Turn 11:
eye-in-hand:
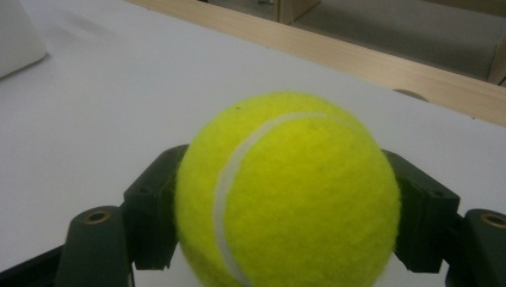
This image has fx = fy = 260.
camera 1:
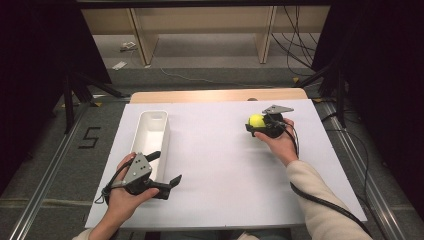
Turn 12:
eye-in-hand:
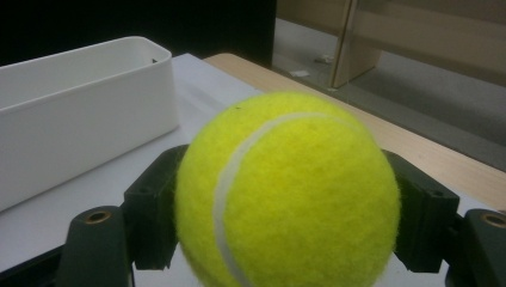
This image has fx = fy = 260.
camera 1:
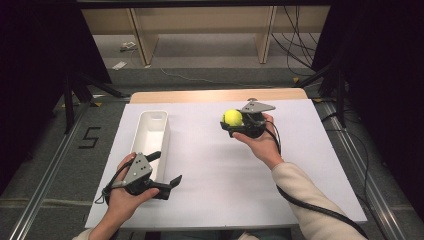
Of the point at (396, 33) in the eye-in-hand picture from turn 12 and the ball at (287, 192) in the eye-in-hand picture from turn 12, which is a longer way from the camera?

point at (396, 33) in the eye-in-hand picture from turn 12

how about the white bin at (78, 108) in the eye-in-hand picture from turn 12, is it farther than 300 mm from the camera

no

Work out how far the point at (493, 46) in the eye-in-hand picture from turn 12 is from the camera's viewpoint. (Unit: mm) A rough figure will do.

1122

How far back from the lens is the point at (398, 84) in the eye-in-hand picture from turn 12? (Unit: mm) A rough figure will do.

1846

